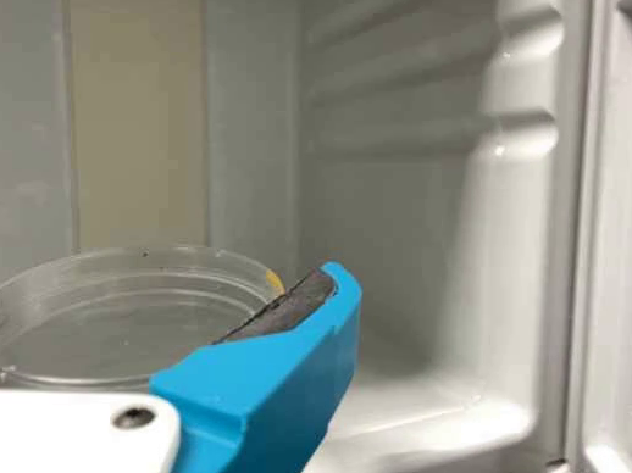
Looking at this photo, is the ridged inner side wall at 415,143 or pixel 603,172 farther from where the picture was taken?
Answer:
the ridged inner side wall at 415,143
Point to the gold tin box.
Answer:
I don't see any gold tin box in this image.
